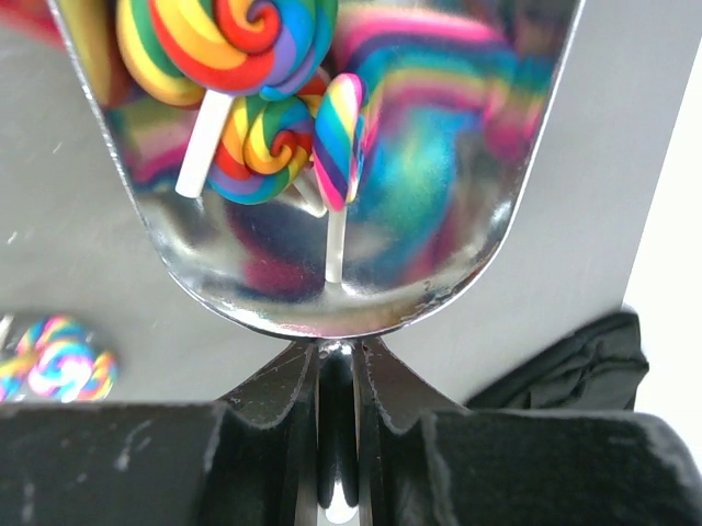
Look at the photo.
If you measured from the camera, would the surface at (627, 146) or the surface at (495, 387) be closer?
Comparing how far the surface at (627, 146) and the surface at (495, 387) are from the camera, the nearer is the surface at (627, 146).
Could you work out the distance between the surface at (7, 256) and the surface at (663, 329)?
As the crow flies, the surface at (7, 256) to the surface at (663, 329) is 54.8 cm.
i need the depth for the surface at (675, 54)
The z-distance from the camera to the surface at (675, 54) is 33.7 cm.
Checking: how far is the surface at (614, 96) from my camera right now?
Seen from the camera, the surface at (614, 96) lies at a depth of 32.7 cm.
